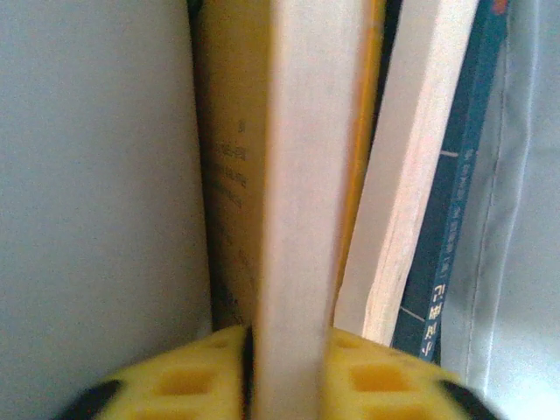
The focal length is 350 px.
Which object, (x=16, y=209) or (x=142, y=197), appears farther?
(x=142, y=197)

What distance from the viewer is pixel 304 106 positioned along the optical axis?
66 millimetres

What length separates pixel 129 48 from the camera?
0.255ft

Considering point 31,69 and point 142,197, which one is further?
point 142,197

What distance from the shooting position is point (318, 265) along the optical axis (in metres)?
0.073

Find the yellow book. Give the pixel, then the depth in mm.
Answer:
(297, 175), 69 mm

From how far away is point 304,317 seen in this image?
7.4 cm

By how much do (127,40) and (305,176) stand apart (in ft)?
0.168

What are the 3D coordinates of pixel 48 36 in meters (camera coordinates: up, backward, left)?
(0.032, -0.062, 0.042)

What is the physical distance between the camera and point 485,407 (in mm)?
56

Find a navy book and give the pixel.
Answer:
(455, 218)

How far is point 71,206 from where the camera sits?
6.8 centimetres

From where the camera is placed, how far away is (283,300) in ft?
0.241

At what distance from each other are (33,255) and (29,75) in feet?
0.106

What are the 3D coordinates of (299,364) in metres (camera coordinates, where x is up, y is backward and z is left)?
(-0.032, -0.074, -0.004)

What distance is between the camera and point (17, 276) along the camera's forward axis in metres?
0.060
